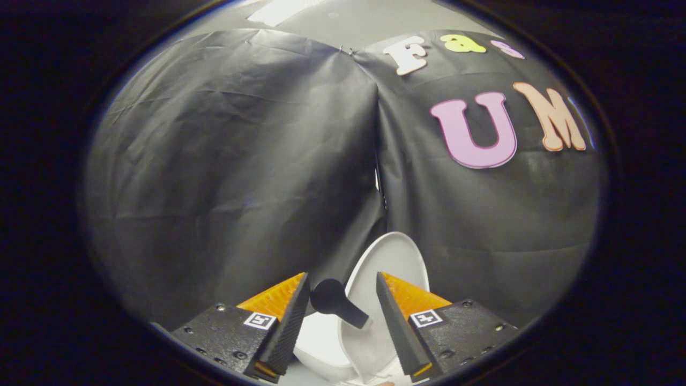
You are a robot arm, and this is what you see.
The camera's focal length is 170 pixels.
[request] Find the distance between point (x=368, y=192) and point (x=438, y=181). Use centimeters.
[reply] 22.5 cm
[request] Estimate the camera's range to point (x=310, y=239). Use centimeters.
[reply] 34.8 cm
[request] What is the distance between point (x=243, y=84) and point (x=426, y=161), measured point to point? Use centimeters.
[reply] 66.1 cm
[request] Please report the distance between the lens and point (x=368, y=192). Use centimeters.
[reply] 49.4 cm
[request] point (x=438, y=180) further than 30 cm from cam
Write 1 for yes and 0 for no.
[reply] 1
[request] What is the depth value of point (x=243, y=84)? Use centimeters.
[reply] 34.5 cm
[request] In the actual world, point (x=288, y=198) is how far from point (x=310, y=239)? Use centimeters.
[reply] 11.1 cm
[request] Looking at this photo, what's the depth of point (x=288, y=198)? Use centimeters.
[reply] 34.8 cm
